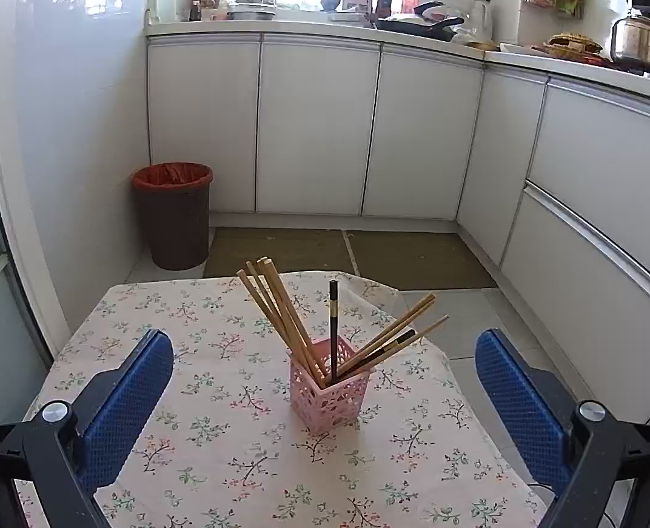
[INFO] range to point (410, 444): 16.7 in
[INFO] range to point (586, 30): 42.1 in
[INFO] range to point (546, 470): 2.7 in
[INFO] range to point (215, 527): 12.2 in
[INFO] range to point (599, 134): 25.5 in
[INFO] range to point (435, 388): 19.9 in
